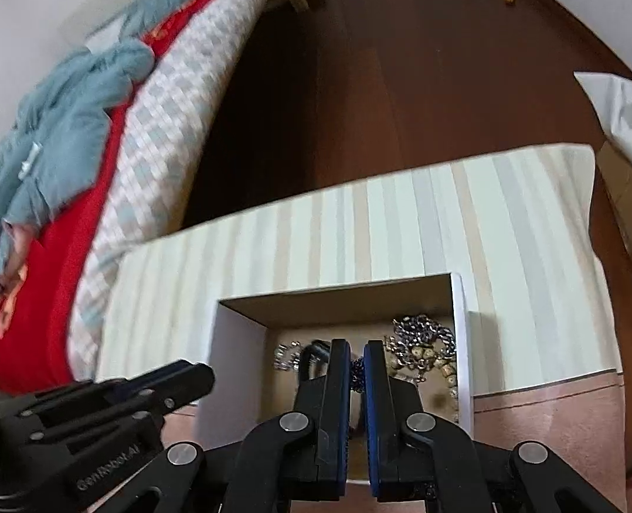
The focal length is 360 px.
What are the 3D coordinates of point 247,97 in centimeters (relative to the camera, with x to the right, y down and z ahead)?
(-31.8, -69.9, 147.4)

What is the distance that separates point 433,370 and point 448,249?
0.322 feet

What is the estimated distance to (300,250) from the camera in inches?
13.56

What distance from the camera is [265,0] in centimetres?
115.2

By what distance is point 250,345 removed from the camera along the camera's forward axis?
0.294m

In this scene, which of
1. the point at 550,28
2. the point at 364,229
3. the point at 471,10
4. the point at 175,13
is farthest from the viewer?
the point at 175,13

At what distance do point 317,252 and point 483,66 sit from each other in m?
1.015

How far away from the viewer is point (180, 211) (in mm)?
625

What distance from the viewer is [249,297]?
0.843 ft

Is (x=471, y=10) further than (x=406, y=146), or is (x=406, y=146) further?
(x=471, y=10)

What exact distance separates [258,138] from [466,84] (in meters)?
0.746

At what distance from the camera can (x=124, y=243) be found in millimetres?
509

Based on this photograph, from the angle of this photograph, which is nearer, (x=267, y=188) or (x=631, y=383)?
(x=631, y=383)

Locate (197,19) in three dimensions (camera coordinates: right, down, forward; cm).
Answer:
(-40.4, -75.8, 94.1)

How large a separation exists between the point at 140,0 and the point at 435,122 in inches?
74.24

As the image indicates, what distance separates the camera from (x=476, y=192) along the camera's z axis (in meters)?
0.286

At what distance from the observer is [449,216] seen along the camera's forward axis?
0.288 meters

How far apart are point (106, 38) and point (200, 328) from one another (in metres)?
2.116

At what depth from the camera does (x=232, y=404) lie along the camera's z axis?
26.0cm

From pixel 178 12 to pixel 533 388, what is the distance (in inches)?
65.24

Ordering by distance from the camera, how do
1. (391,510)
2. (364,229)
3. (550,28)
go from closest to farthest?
(391,510) → (364,229) → (550,28)

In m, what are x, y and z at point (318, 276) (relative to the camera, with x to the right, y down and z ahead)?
(0.002, 0.018, 0.323)

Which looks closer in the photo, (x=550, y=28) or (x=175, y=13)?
(x=550, y=28)
